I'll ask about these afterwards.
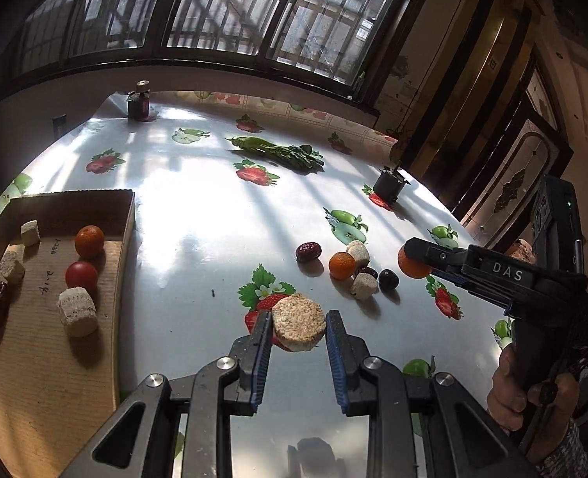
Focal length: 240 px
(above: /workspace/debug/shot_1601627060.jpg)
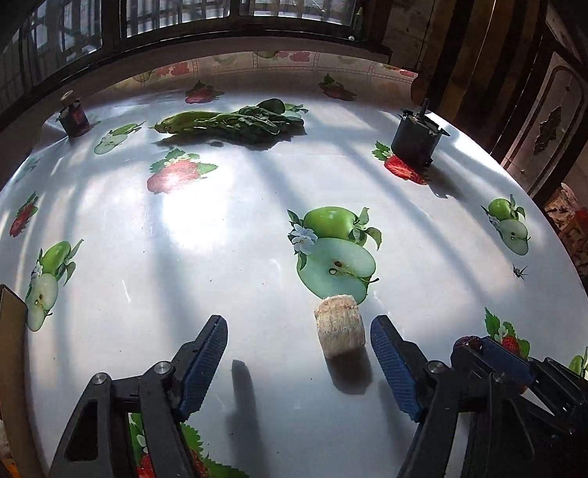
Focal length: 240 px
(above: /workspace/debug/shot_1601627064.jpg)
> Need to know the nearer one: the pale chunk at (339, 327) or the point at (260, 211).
the pale chunk at (339, 327)
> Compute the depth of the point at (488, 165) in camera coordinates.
28.0cm
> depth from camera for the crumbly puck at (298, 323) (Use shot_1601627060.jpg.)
10.9cm
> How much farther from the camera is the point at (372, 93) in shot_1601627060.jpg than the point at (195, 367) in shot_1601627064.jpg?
112.1cm
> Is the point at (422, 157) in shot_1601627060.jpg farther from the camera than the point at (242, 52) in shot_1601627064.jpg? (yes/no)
yes
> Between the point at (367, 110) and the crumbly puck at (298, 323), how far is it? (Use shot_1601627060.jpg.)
148.7cm
